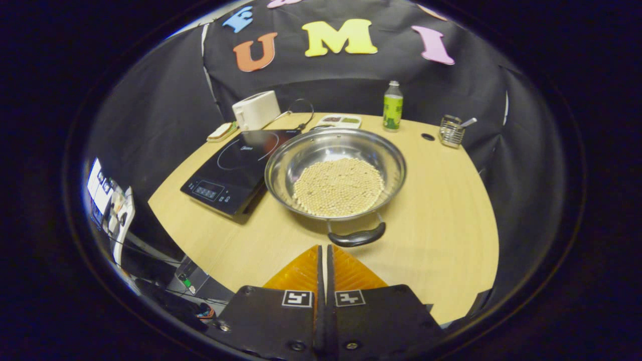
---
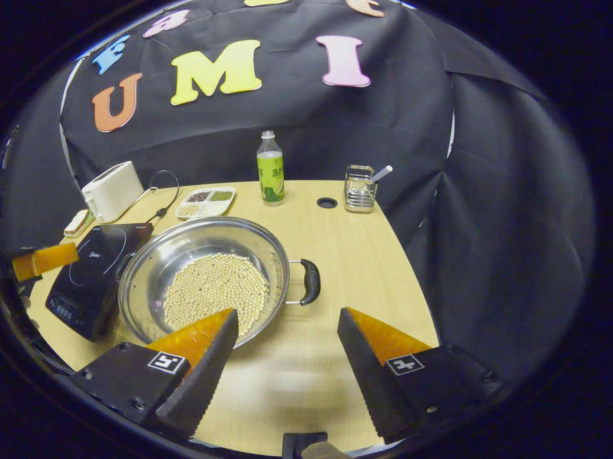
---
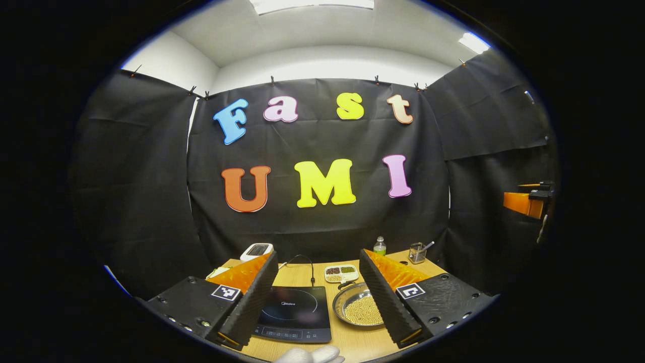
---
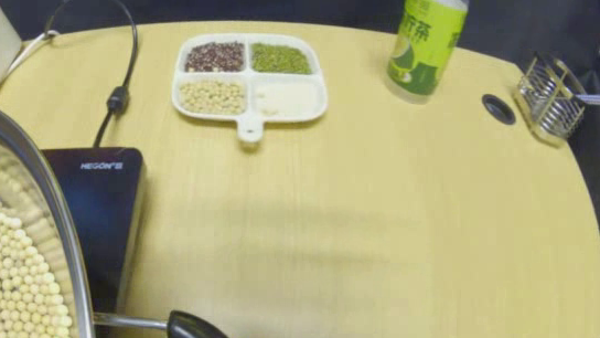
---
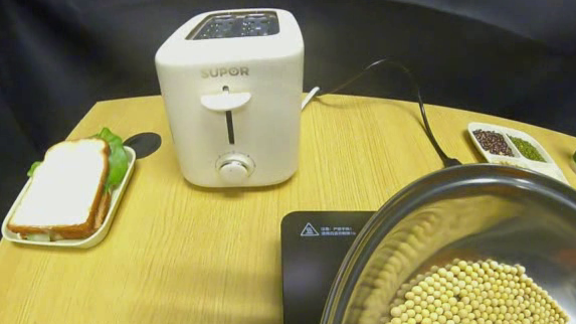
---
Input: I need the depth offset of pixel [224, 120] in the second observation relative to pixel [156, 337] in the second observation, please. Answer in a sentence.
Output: It's 0.420 m deeper.
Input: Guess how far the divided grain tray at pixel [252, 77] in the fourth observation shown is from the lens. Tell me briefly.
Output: Depth: 0.375 m.
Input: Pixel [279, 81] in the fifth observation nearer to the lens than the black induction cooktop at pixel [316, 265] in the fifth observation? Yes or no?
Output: No
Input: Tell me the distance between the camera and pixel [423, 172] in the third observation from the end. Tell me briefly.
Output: 0.946 m, roughly.
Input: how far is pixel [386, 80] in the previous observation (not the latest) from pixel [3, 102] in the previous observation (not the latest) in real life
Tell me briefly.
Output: Close to 0.491 m.
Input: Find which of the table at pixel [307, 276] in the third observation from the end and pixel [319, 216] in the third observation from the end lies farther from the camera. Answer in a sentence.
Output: Pixel [319, 216] in the third observation from the end is further away.
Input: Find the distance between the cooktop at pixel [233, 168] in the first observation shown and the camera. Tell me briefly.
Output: Depth: 0.371 m.
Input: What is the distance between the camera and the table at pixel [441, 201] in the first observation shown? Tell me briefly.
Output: Depth: 0.279 m.
